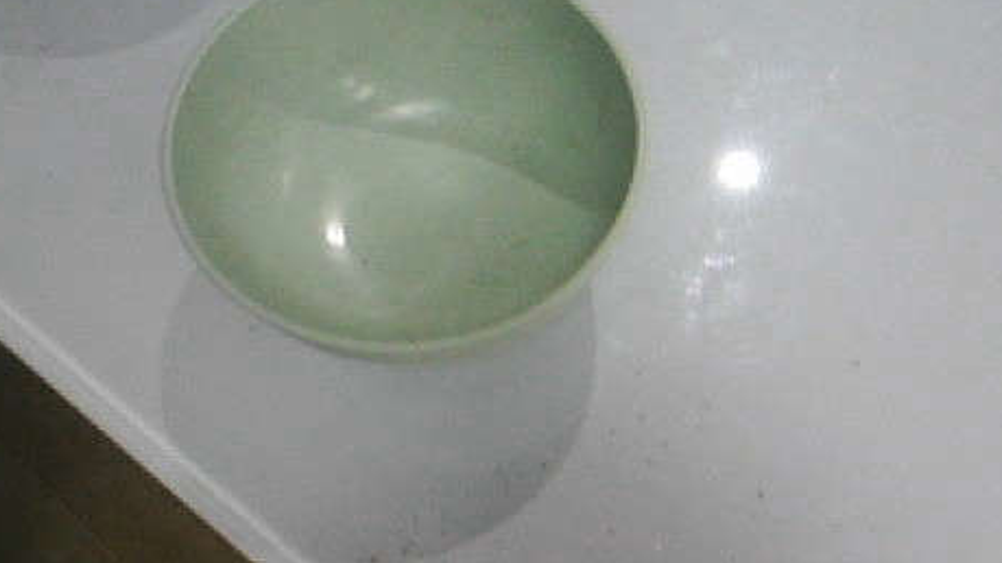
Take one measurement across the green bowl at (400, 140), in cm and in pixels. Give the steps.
Physical span ≈ 12.5 cm
Edges: (187, 74), (613, 224)
Apparent span = √((613 - 187)² + (224 - 74)²) = 452 px
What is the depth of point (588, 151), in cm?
32.9
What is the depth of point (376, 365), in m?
0.336
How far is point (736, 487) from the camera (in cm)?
32.4
